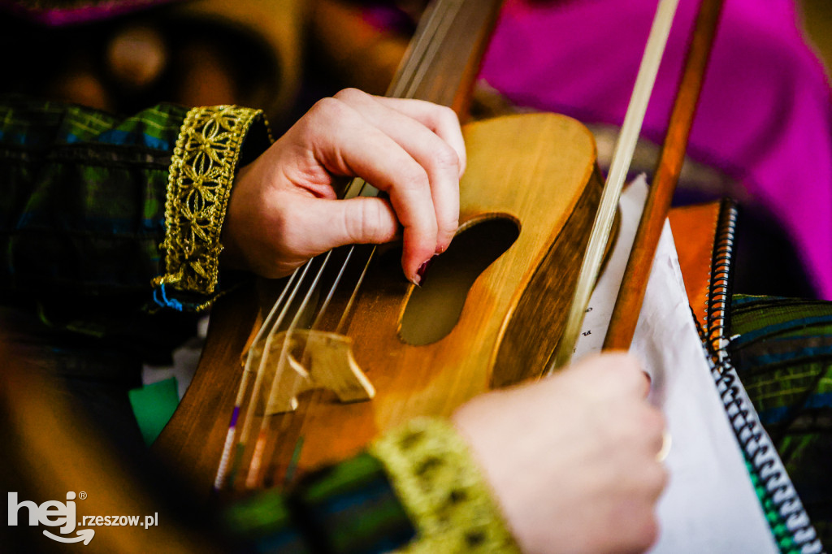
the gold embroidered cuff seen at (200, 201) longest visible dimension	118 mm
the gold embroidered cuff seen at (200, 201) breadth	34 mm
larger camera distance the spiral notebook seen at (698, 407) or the gold embroidered cuff seen at (200, 201)	the gold embroidered cuff
measured depth of the instrument string seen at (279, 374)	293 mm
point-to-point distance the gold embroidered cuff seen at (200, 201)–the instrument string seen at (279, 374)	121 mm
